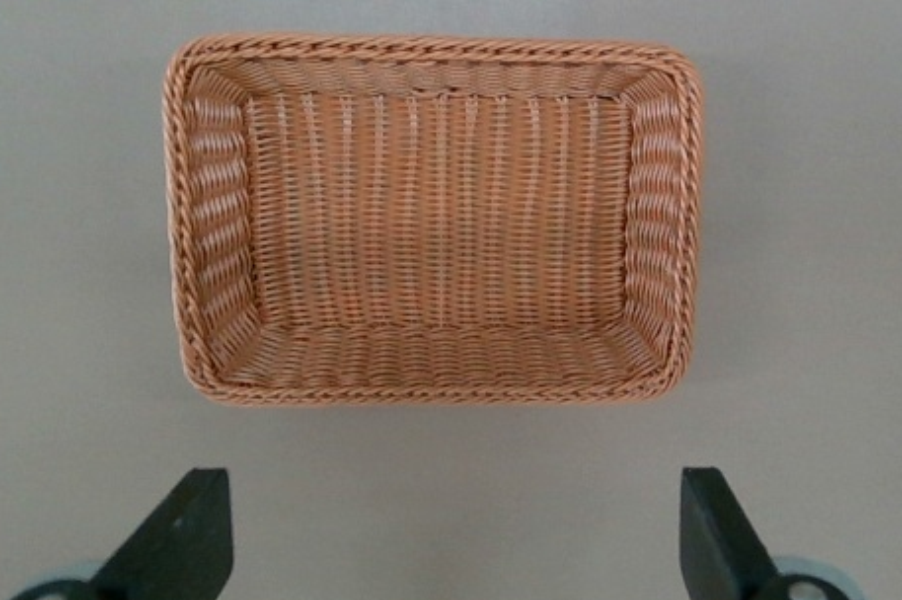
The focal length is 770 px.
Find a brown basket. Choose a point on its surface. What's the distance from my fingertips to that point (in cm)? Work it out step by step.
Where the fingertips would meet: pixel (457, 485), depth ≈ 16.4 cm
Brown basket: pixel (413, 218), depth ≈ 55.4 cm
Ahead = object depth - fingertip depth = 55.4 - 16.4 = 39.0 cm
Right of the fingertips ≈ -5.6 cm
Down from the fingertips ≈ -4.6 cm
Total distance = sqrt(ahead^2 + right^2 + down^2) = sqrt(39.0^2 + (-5.6)^2 + (-4.6)^2) = 39.7 cm
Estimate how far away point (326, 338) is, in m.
0.556
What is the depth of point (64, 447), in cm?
56.6
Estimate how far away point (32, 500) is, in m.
0.571
